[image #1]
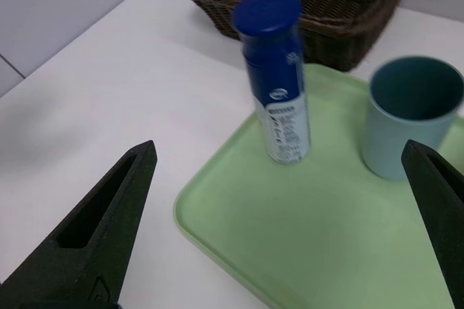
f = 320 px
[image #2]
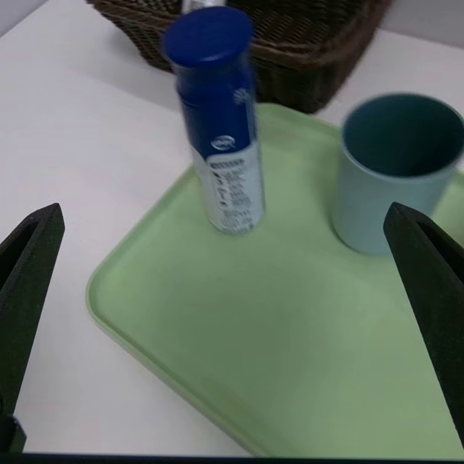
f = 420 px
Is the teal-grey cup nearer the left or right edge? Right
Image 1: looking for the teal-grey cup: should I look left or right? Right
